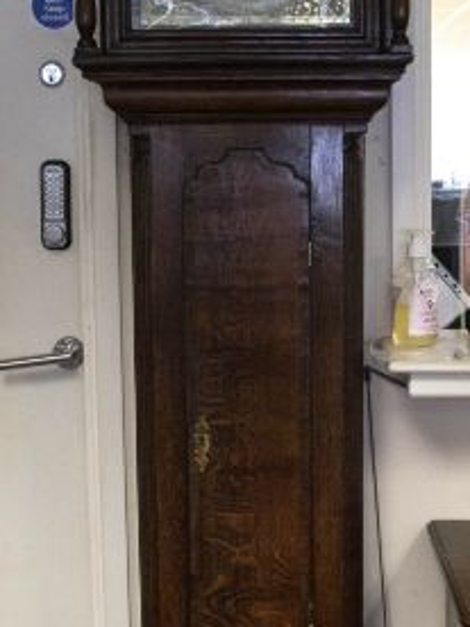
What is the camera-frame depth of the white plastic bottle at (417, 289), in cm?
156.2
